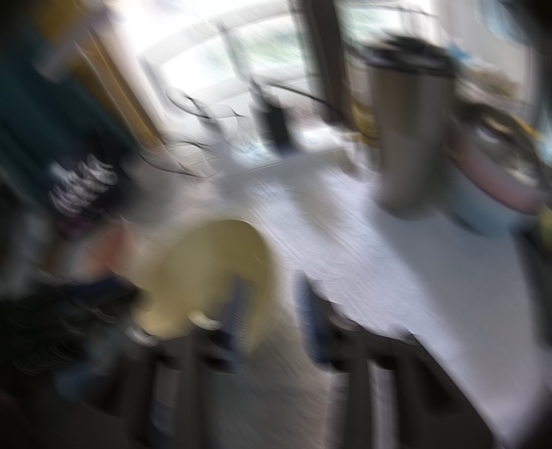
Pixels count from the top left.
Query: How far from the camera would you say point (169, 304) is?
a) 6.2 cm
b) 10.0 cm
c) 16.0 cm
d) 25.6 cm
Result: c) 16.0 cm
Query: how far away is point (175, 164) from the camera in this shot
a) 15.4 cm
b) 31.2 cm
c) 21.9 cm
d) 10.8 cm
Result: b) 31.2 cm
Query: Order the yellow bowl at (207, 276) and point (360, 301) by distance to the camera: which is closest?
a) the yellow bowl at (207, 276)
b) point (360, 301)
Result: b) point (360, 301)
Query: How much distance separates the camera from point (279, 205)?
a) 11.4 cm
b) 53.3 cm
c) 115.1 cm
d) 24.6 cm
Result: d) 24.6 cm
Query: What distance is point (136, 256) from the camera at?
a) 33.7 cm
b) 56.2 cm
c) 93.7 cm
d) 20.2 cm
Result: d) 20.2 cm
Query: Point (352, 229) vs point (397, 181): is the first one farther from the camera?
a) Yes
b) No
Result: a) Yes
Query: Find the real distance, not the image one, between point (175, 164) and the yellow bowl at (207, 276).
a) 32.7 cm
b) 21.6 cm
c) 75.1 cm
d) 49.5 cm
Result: b) 21.6 cm
